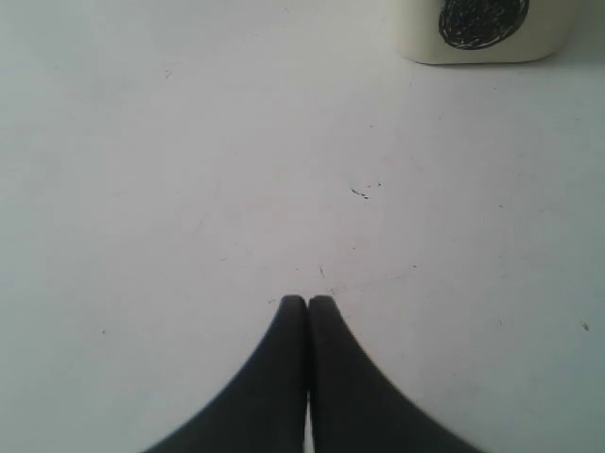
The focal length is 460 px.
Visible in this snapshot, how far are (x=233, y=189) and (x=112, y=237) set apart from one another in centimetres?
8.8

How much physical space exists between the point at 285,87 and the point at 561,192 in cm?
24.4

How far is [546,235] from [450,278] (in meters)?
0.070

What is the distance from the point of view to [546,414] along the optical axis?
21.2 cm

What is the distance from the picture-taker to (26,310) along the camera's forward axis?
0.916 ft

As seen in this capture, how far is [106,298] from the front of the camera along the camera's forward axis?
0.918 feet

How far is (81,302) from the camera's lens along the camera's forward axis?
280 mm

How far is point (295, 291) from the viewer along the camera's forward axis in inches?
10.70

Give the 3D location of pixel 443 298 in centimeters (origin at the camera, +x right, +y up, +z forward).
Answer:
(7.9, -5.2, 25.9)

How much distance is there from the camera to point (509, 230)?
0.289 metres

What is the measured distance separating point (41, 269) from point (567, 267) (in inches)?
12.59

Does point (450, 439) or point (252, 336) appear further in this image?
point (252, 336)

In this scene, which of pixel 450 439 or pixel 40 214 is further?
pixel 40 214

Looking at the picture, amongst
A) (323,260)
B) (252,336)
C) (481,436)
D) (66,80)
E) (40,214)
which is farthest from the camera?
(66,80)

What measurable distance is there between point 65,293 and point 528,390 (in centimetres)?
26.0

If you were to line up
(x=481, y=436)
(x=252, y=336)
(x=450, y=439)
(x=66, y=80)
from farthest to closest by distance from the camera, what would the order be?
(x=66, y=80)
(x=252, y=336)
(x=481, y=436)
(x=450, y=439)

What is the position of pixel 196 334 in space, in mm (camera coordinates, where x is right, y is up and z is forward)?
(-58, -71, 258)

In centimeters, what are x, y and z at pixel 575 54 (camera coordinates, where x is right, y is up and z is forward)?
(24.7, 13.6, 42.3)

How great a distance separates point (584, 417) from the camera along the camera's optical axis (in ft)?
0.688

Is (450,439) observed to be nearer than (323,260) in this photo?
Yes

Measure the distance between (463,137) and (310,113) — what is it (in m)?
0.126

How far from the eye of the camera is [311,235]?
0.301 meters

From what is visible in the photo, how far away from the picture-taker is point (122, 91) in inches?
17.88
